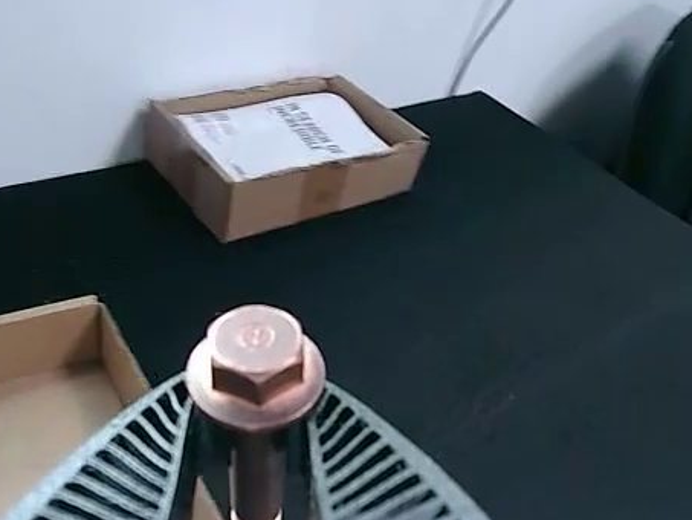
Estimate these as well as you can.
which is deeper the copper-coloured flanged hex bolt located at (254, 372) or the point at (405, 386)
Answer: The point at (405, 386).
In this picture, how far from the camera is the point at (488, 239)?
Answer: 55.5 centimetres.
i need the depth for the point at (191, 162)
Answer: 46.1 centimetres.
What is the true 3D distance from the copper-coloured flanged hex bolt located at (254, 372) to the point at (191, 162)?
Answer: 37.9 centimetres.
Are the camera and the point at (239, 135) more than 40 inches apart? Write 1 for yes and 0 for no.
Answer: 0
